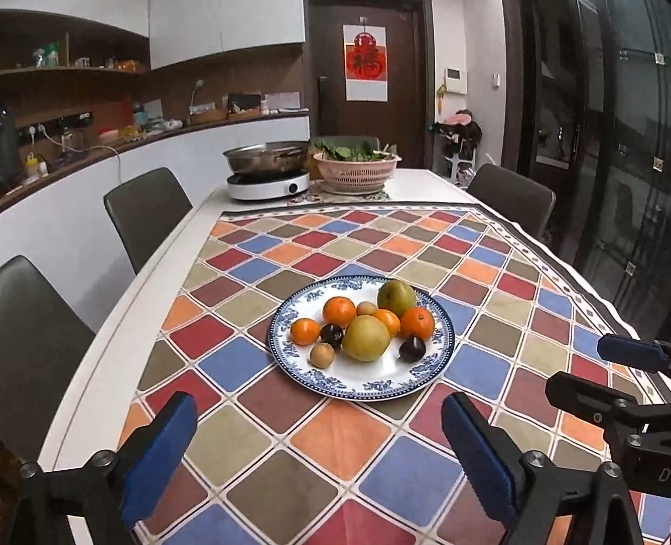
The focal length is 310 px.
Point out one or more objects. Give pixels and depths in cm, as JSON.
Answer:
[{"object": "yellow pear", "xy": [366, 337], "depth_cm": 30.0}, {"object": "blue-and-white plate", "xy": [423, 369], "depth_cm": 29.7}, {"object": "green pear", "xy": [396, 295], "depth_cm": 36.2}, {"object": "tablecloth", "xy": [323, 495], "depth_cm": 19.5}, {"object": "induction cooker", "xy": [270, 181], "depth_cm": 79.7}]

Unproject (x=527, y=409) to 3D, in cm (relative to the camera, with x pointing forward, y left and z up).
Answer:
(25.3, -20.4, -13.4)

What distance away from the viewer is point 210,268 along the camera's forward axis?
51.5 centimetres

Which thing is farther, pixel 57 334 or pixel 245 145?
pixel 245 145

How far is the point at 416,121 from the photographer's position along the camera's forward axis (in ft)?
7.45

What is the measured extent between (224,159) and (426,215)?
156.6cm

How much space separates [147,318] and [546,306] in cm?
61.1

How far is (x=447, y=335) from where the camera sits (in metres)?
0.34

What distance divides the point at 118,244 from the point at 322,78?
6.129ft

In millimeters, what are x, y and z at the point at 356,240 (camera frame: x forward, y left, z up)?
(597, -41, 62)

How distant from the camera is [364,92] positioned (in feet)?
7.00

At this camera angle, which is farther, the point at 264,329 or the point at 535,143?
the point at 535,143

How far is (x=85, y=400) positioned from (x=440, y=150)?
98.32 inches

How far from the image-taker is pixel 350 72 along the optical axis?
6.689 ft

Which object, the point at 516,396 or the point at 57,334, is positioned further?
the point at 57,334

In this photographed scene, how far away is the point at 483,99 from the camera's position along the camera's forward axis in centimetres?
180.3

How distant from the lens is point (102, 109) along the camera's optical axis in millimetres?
1337

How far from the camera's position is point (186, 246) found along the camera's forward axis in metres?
0.60
